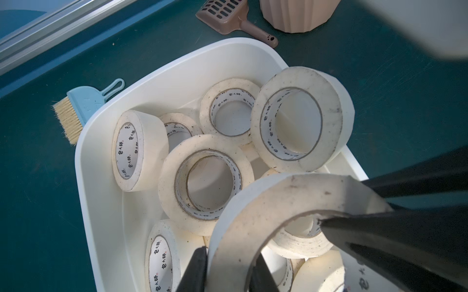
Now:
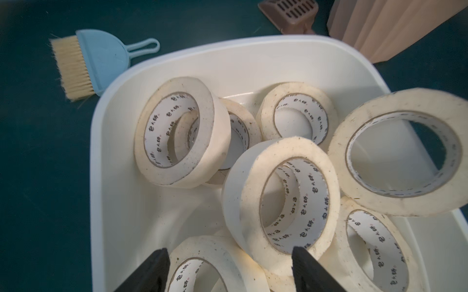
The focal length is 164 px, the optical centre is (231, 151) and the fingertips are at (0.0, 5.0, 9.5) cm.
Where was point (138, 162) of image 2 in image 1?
[115, 178]
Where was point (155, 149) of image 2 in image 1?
[126, 166]
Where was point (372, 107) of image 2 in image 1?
[265, 91]
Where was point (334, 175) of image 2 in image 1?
[241, 154]
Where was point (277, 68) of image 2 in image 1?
[205, 74]
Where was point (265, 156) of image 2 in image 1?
[171, 157]
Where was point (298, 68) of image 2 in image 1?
[222, 68]
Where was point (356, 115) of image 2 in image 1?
[259, 99]
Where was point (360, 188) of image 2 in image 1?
[274, 159]
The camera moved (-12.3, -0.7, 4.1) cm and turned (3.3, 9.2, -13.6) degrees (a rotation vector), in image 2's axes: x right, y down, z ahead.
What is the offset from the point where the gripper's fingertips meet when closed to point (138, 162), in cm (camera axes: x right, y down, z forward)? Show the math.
In image 1: (115, 178)
Lens distortion: small
Corrected for the turn = (115, 178) rotated by (-3.3, -9.2, 13.6) degrees = (64, 156)
Disparity in x = 64 − 138 = -74 px
Pixels from centre = 64 − 231 = -167 px
Depth = (focal length × move right − pixels from centre × move ahead) ÷ disparity = (164 × (-12.3) − (-167) × 4.1) ÷ (-74) = (-2017.2 − (-684.7)) ÷ (-74) = -1332.5 ÷ (-74) = 18.0 cm
Right of the camera ≈ -10.3 cm
Down from the camera ≈ 1.1 cm
From the fingertips = (right, down, depth) − fingertips = (-10.3, 1.1, 18.0) − (0.0, 5.0, 9.5) = (-10.3, -3.9, 8.5) cm
If I closed now, would that point be between the fingertips? no
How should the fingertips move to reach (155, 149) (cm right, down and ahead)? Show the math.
In image 1: (126, 166)
Lens distortion: small
Corrected for the turn = (126, 166) rotated by (-3.3, -9.2, 13.6) degrees = (82, 146)
Disparity in x = 82 − 155 = -73 px
Pixels from centre = 82 − 231 = -149 px
Depth = (focal length × move right − pixels from centre × move ahead) ÷ disparity = (164 × (-12.3) − (-149) × 4.1) ÷ (-73) = (-2017.2 − (-610.9)) ÷ (-73) = -1406.3 ÷ (-73) = 19.3 cm
Right of the camera = (x − centre x) × depth ÷ focal length = (155 − 231) × 19.3 ÷ 164 = -8.9 cm
Down from the camera = (y − centre y) × depth ÷ focal length = (149 − 151) × 19.3 ÷ 164 = -0.2 cm
From the fingertips = (right, down, depth) − fingertips = (-8.9, -0.2, 19.3) − (0.0, 5.0, 9.5) = (-8.9, -5.2, 9.8) cm
If I closed now, would that point be between the fingertips? no
